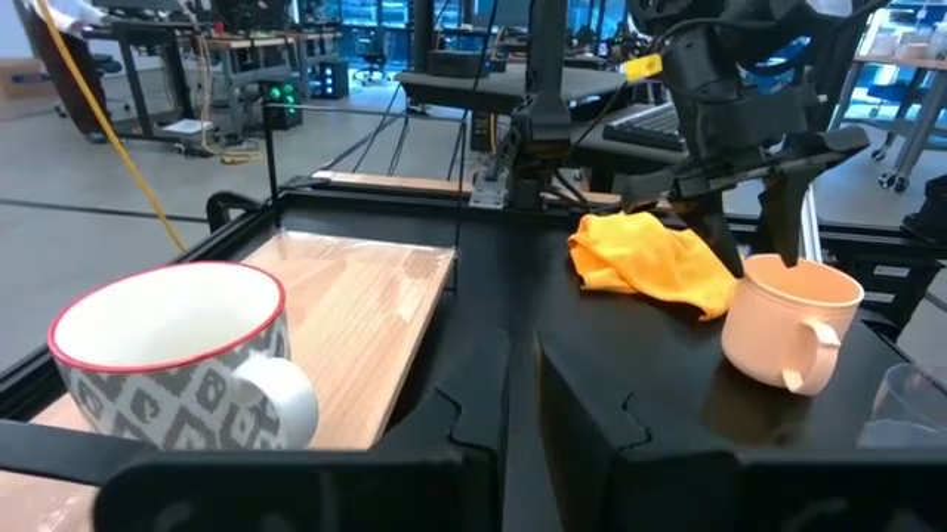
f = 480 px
Which way should the camera turn, left or right, for the mug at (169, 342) to still be visible after whatever is at the centre of the current view has left the frame?

Left.

In an upside-down mirrored copy of this picture, flipped only top to bottom, which half holds the orange-yellow cloth at (637, 257): left or right?

Right.

